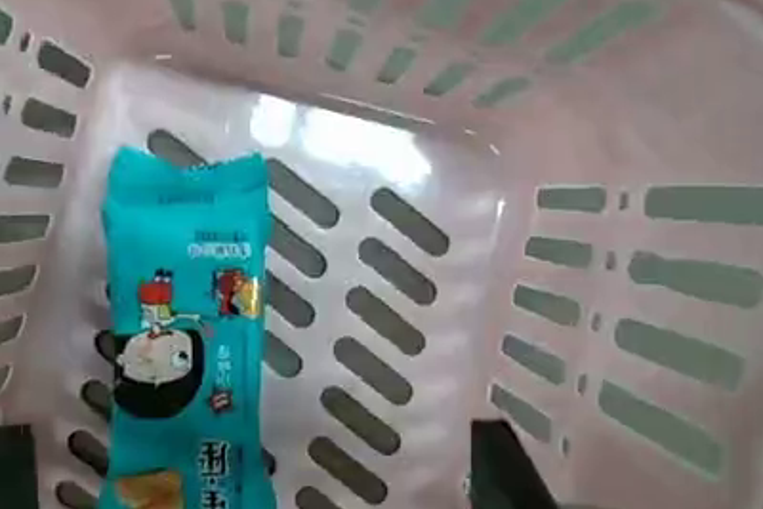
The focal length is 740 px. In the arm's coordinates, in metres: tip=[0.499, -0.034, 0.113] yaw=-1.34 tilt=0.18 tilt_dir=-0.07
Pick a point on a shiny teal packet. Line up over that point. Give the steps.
Shiny teal packet: at (189, 338)
Spot straight below the gripper: (261, 357)
Gap right in the image ≈ -0.022 m
Gap up in the image ≈ 0.007 m
Image right, in the arm's axes = (cos(yaw), sin(yaw)) = (cos(-1.34), sin(-1.34)) = (0.229, -0.973)
Image up, in the arm's axes = (-sin(yaw), cos(yaw)) = (0.973, 0.229)
Move = gap right · image right + gap up · image up = -0.022 · (0.229, -0.973) + 0.007 · (0.973, 0.229) = (0.002, 0.023) m
New position = tip + move = (0.499, -0.034) + (0.002, 0.023) = (0.501, -0.011) m
Distance to move = √(0.002² + 0.023²) = 0.023 m
Already lined up (within 0.02 m)? 0.023 ≥ 0.02, so no
